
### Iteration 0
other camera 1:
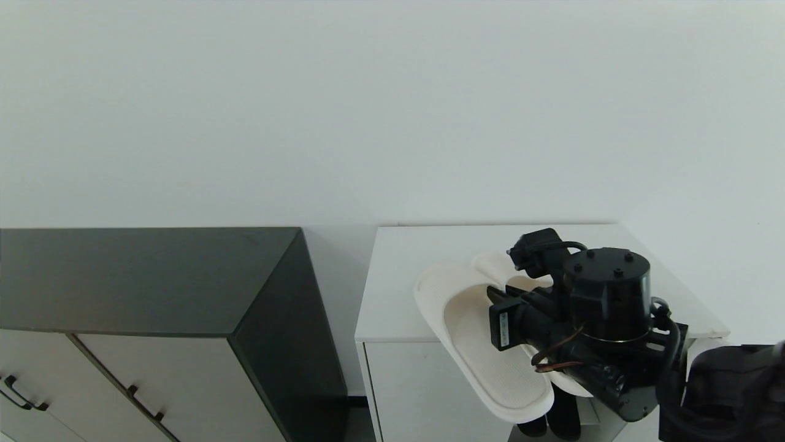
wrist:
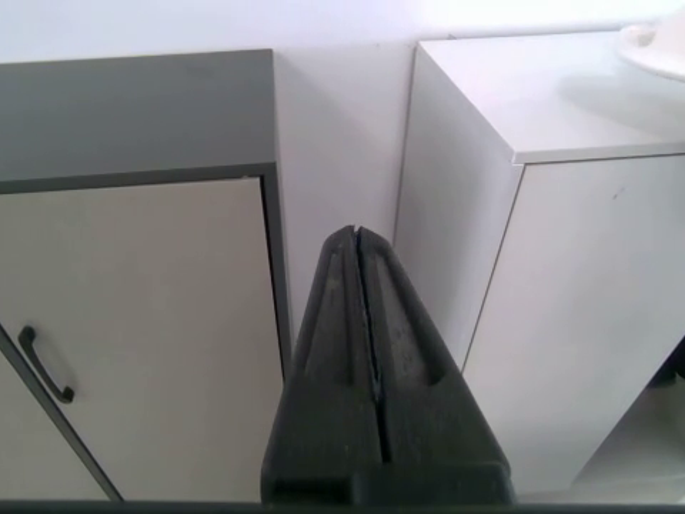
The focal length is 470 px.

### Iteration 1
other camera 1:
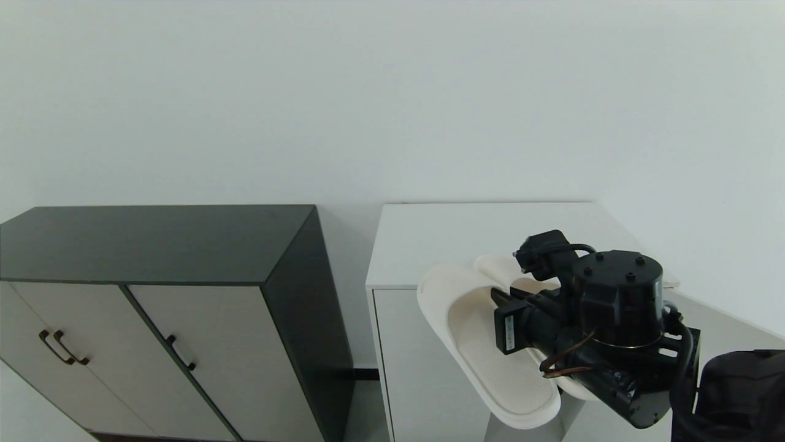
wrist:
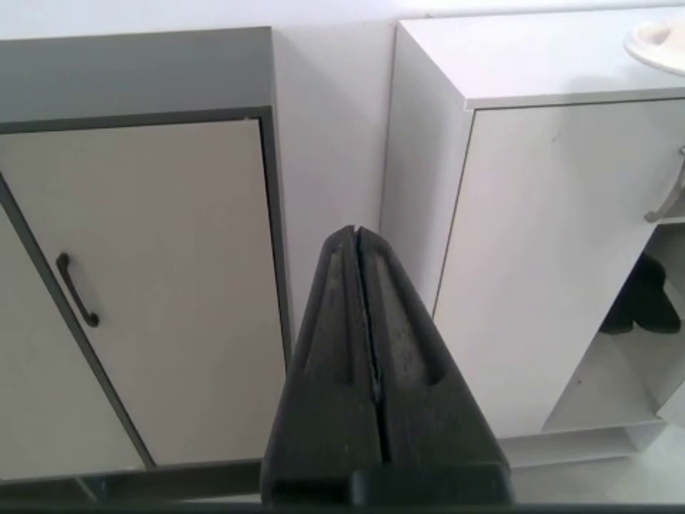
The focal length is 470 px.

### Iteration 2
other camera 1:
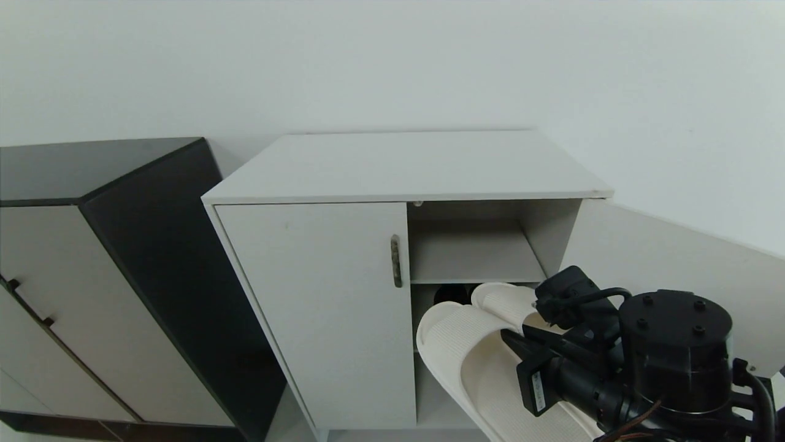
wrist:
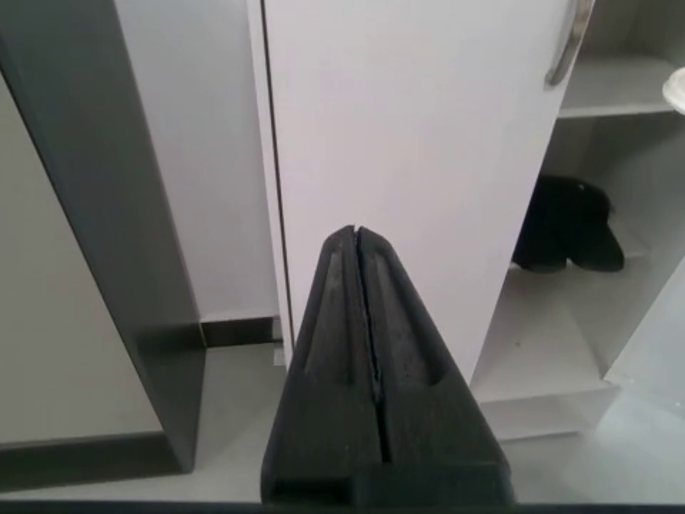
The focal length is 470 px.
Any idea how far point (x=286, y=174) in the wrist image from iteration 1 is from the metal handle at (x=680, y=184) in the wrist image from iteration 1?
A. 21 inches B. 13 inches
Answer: A
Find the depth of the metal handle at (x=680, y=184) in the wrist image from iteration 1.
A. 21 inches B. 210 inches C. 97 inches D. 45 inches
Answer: A
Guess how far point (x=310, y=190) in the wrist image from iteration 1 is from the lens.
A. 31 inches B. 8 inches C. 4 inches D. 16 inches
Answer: A
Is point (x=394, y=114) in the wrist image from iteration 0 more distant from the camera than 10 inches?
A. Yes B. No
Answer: A
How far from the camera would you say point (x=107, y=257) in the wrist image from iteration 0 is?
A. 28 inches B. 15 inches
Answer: B
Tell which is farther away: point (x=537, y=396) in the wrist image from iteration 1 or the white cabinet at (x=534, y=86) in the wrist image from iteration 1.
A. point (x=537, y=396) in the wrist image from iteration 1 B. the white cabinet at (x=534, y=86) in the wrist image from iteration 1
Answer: A
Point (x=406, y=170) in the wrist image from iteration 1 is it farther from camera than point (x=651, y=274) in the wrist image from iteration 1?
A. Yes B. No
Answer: B
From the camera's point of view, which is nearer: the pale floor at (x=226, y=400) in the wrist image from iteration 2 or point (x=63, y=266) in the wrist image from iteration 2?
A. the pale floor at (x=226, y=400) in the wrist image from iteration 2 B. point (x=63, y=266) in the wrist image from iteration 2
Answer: B
